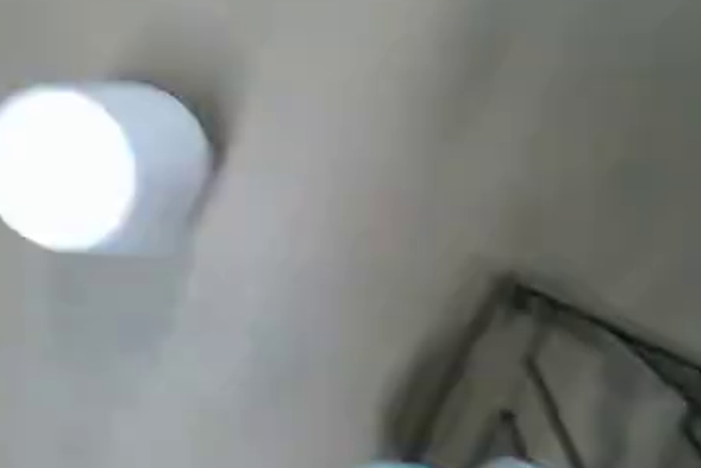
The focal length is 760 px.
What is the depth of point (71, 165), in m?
0.267
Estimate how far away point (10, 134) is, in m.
0.266
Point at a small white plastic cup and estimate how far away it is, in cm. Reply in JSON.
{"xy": [89, 167], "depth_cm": 26.7}
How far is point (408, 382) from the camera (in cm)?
35.9
